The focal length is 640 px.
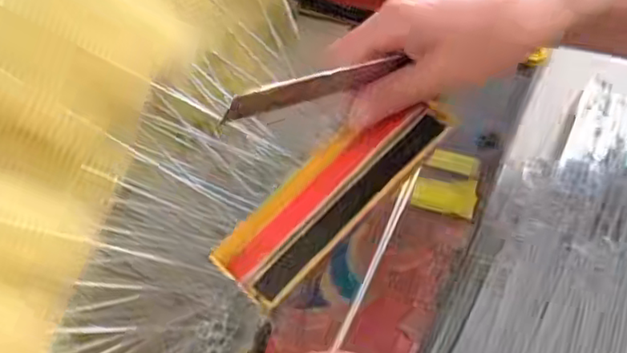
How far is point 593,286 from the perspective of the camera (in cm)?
42.7

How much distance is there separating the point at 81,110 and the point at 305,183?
0.465 feet

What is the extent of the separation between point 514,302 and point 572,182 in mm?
109

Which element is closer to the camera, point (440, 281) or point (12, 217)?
point (12, 217)

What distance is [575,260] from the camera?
43.6 centimetres

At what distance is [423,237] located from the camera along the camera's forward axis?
1.442 feet

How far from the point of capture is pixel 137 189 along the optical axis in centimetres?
40.3

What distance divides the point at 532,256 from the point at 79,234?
0.294m

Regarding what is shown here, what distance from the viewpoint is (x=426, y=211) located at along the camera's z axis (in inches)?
17.44

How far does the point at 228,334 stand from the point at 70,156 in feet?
0.515

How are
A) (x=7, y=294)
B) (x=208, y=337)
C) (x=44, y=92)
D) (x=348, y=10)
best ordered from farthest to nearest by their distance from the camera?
(x=348, y=10) → (x=208, y=337) → (x=44, y=92) → (x=7, y=294)

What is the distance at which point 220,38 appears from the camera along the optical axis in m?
0.494

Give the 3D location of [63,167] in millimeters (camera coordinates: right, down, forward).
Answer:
(-147, -5, 374)

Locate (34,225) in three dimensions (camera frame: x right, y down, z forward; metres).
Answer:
(-0.148, 0.026, 0.338)

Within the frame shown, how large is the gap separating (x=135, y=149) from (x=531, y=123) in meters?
0.337

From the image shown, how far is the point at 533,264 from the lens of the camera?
436mm

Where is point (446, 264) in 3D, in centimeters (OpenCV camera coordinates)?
(9.2, 6.0, 43.7)

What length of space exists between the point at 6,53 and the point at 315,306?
237 millimetres

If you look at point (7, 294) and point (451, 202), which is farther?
point (451, 202)

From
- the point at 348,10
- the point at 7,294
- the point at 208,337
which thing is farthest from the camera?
the point at 348,10

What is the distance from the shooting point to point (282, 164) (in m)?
0.482

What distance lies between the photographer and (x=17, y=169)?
1.174 ft
